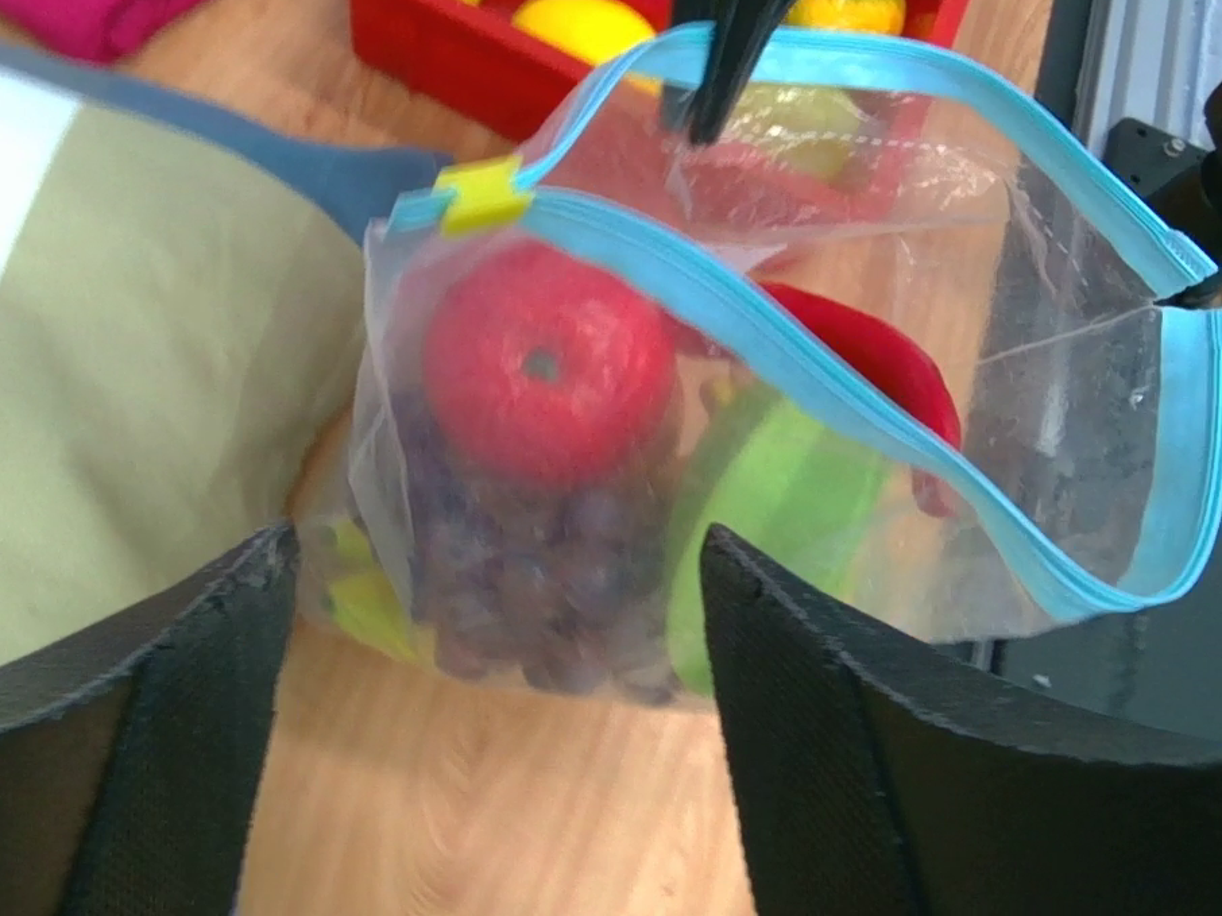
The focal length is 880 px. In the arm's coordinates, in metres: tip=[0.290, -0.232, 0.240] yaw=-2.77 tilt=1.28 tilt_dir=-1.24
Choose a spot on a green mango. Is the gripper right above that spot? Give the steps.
Green mango: pixel (781, 482)
Going straight down, the gripper lands at: (435, 702)
Error right in the picture ≈ 0.055 m
Error up in the picture ≈ 0.018 m
Picture right, in the arm's axes = (cos(yaw), sin(yaw)) = (cos(-2.77), sin(-2.77)) = (-0.932, -0.363)
Picture up, in the arm's axes = (-sin(yaw), cos(yaw)) = (0.363, -0.932)
Move = error right × picture right + error up × picture up = 0.055 × (-0.932, -0.363) + 0.018 × (0.363, -0.932) = (-0.045, -0.037) m
Goal = tip + move = (0.290, -0.232) + (-0.045, -0.037) = (0.245, -0.269) m
Length of the move = √((-0.045)² + (-0.037)²) = 0.058 m
Lined up (within 0.02 m)? 0.058 ≥ 0.02, so no
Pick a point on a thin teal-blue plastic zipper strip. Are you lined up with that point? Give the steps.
Thin teal-blue plastic zipper strip: pixel (602, 232)
Going straight down, the gripper lands at: (435, 702)
Error right in the picture ≈ 0.014 m
Error up in the picture ≈ 0.047 m
Picture right, in the arm's axes = (cos(yaw), sin(yaw)) = (cos(-2.77), sin(-2.77)) = (-0.932, -0.363)
Picture up, in the arm's axes = (-sin(yaw), cos(yaw)) = (0.363, -0.932)
Move = error right × picture right + error up × picture up = 0.014 × (-0.932, -0.363) + 0.047 × (0.363, -0.932) = (0.004, -0.049) m
Goal = tip + move = (0.290, -0.232) + (0.004, -0.049) = (0.294, -0.281) m
Length of the move = √(0.004² + (-0.049)²) = 0.049 m
Lined up (within 0.02 m)? 0.049 ≥ 0.02, so no
